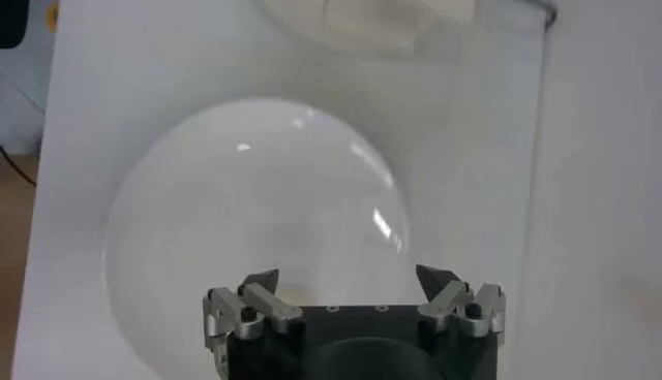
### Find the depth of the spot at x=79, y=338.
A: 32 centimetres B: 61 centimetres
A: 32 centimetres

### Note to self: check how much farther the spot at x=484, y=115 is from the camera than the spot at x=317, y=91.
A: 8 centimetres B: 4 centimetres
A: 8 centimetres

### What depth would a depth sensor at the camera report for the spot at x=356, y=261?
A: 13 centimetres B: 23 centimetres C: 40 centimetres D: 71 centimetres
C: 40 centimetres

